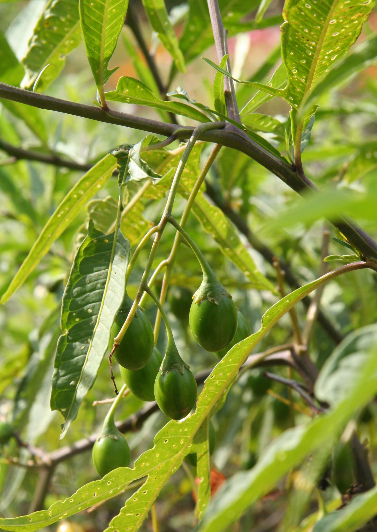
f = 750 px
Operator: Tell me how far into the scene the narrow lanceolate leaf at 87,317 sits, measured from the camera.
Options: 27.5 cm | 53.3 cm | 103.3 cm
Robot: 27.5 cm
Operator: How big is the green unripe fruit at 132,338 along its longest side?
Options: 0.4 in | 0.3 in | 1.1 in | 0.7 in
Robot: 1.1 in
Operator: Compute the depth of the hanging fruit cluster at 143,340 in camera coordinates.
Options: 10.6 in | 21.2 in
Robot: 10.6 in
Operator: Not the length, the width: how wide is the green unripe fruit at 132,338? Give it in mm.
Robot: 16 mm
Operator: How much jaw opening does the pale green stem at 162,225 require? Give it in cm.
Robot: 0.2 cm
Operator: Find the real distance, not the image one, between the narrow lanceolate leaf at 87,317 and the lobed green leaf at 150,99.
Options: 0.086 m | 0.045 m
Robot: 0.086 m
